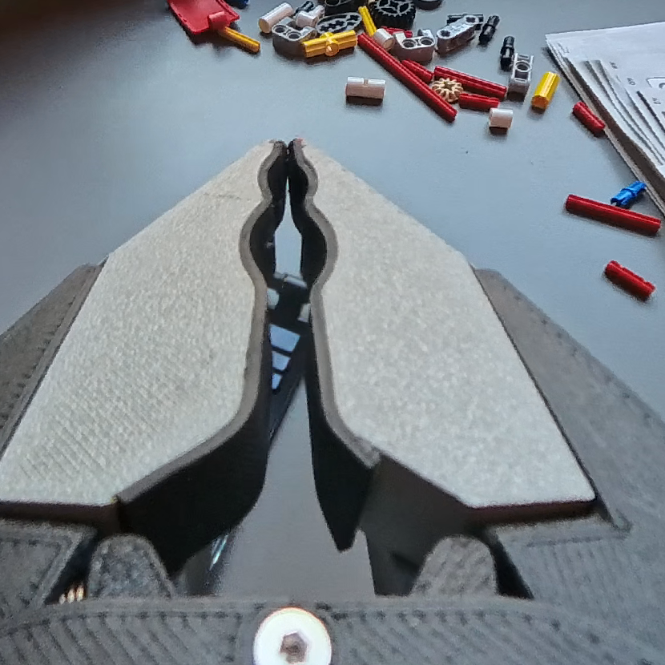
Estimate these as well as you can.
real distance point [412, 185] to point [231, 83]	94 mm
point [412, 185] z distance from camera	238 mm
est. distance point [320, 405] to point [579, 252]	173 mm
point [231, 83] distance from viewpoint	263 mm
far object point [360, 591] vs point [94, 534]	point [360, 591]
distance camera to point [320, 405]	79 mm
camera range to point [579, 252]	225 mm
